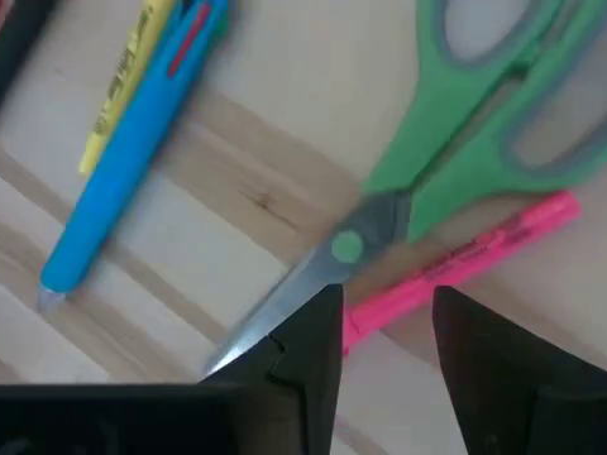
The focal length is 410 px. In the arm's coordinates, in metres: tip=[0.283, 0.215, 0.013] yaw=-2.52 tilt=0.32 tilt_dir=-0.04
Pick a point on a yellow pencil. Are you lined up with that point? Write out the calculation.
Yellow pencil: pixel (144, 36)
Going straight down, the gripper lands at: (403, 274)
Error right in the picture ≈ -0.088 m
Error up in the picture ≈ 0.078 m
Picture right, in the arm's axes = (cos(yaw), sin(yaw)) = (cos(-2.52), sin(-2.52)) = (-0.813, -0.582)
Picture up, in the arm's axes = (-sin(yaw), cos(yaw)) = (0.582, -0.813)
Move = error right × picture right + error up × picture up = -0.088 × (-0.813, -0.582) + 0.078 × (0.582, -0.813) = (0.117, -0.012) m
New position = tip + move = (0.283, 0.215) + (0.117, -0.012) = (0.400, 0.203) m
Length of the move = √(0.117² + (-0.012)²) = 0.118 m
Lined up (within 0.02 m)? 0.118 ≥ 0.02, so no
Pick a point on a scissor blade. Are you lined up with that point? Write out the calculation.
Scissor blade: pixel (376, 223)
Going straight down, the gripper lands at: (403, 274)
Error right in the picture ≈ -0.009 m
Error up in the picture ≈ 0.017 m
Picture right, in the arm's axes = (cos(yaw), sin(yaw)) = (cos(-2.52), sin(-2.52)) = (-0.813, -0.582)
Picture up, in the arm's axes = (-sin(yaw), cos(yaw)) = (0.582, -0.813)
Move = error right × picture right + error up × picture up = -0.009 × (-0.813, -0.582) + 0.017 × (0.582, -0.813) = (0.017, -0.009) m
New position = tip + move = (0.283, 0.215) + (0.017, -0.009) = (0.300, 0.206) m
Length of the move = √(0.017² + (-0.009)²) = 0.019 m
Lined up (within 0.02 m)? 0.019 < 0.02, so yes
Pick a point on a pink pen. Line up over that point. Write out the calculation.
Pink pen: pixel (473, 258)
Going straight down, the gripper lands at: (403, 274)
Error right in the picture ≈ 0.021 m
Error up in the picture ≈ 0.007 m
Picture right, in the arm's axes = (cos(yaw), sin(yaw)) = (cos(-2.52), sin(-2.52)) = (-0.813, -0.582)
Picture up, in the arm's axes = (-sin(yaw), cos(yaw)) = (0.582, -0.813)
Move = error right × picture right + error up × picture up = 0.021 × (-0.813, -0.582) + 0.007 × (0.582, -0.813) = (-0.013, -0.018) m
New position = tip + move = (0.283, 0.215) + (-0.013, -0.018) = (0.270, 0.197) m
Length of the move = √((-0.013)² + (-0.018)²) = 0.022 m
Lined up before the move (within 0.02 m)? 0.022 ≥ 0.02, so no
